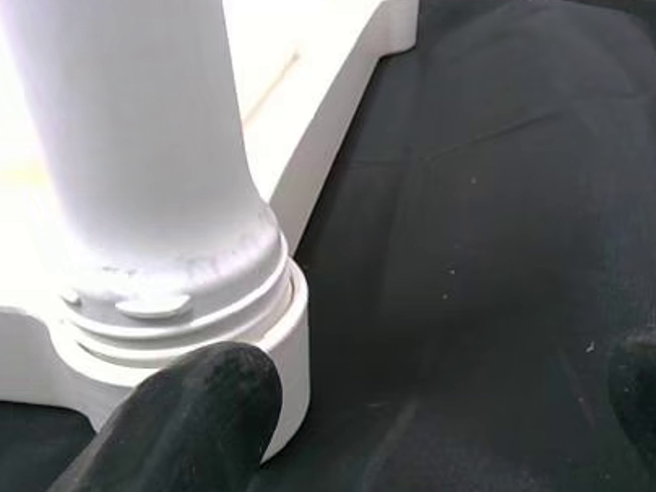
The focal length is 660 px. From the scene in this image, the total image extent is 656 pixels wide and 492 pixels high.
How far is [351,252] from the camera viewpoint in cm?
23.1

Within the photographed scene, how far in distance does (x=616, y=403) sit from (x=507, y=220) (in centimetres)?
14.1

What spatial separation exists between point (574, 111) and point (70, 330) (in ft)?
0.799

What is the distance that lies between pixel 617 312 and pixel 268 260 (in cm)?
11.6

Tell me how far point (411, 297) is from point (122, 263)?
0.105m

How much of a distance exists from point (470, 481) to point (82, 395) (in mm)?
89

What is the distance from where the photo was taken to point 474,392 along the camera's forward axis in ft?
0.566

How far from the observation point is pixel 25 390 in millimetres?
173

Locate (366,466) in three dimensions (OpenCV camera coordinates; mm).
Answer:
(9, 53, 156)

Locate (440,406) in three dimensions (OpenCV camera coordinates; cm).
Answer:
(3.0, 4.2, 16.9)

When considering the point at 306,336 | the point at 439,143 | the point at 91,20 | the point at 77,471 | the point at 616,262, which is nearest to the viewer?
the point at 77,471

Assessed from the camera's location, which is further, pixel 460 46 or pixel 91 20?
pixel 460 46

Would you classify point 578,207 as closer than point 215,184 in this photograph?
No

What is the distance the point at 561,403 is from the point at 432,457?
0.039 m

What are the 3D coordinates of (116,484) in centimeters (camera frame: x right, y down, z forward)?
(-2.0, 2.3, 6.3)

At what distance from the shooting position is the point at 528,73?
342 millimetres

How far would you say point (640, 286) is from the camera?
0.201 meters

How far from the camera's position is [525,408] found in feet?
0.545

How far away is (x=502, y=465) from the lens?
152 millimetres

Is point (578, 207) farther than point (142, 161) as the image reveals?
Yes

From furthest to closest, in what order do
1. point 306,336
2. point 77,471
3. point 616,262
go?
point 616,262, point 306,336, point 77,471

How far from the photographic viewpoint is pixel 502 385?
0.174m

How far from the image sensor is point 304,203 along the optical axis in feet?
0.785
